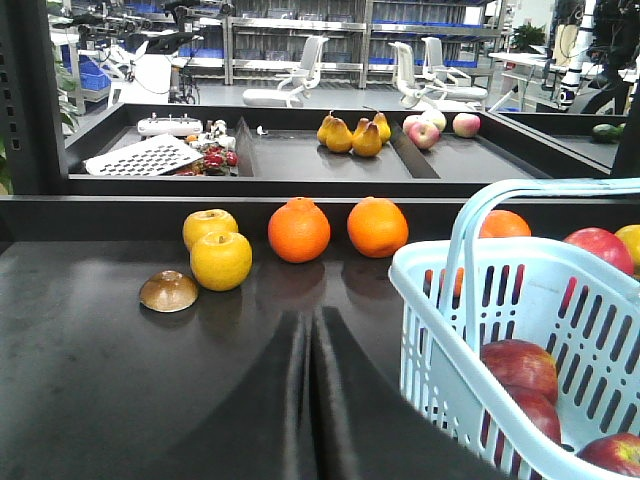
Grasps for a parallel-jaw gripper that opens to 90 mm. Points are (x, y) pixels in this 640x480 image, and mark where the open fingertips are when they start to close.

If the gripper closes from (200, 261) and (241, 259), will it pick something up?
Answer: No

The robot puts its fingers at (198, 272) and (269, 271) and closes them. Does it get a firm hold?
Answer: No

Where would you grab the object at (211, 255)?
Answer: [[186, 261], [255, 259]]

